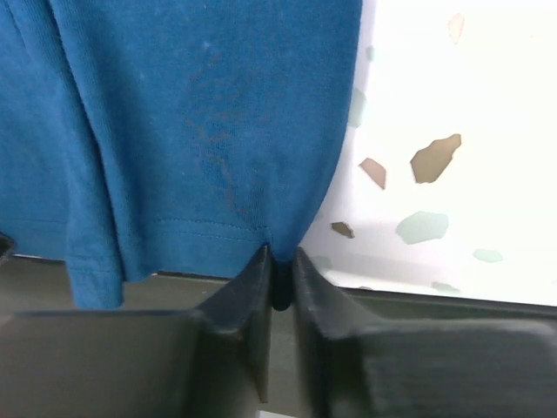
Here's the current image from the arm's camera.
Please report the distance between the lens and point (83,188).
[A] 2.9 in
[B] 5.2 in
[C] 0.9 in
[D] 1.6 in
B
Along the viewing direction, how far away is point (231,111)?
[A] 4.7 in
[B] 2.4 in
A
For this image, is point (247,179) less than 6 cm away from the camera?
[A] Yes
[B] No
B
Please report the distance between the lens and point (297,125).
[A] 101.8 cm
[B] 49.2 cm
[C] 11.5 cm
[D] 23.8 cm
C
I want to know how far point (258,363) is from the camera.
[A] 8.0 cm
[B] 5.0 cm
A
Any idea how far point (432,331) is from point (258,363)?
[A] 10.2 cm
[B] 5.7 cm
B
